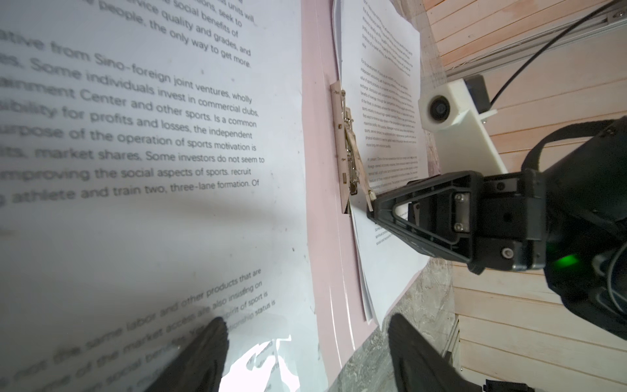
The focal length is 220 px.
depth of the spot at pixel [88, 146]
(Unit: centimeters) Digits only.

6.9

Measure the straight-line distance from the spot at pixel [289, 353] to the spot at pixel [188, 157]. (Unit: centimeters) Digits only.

11.6

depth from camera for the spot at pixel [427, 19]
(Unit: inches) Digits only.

19.8

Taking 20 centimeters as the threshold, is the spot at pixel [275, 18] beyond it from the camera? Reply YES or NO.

NO

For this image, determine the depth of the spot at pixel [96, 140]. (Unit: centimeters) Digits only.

7.1

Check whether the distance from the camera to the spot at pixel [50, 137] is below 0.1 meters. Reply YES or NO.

YES

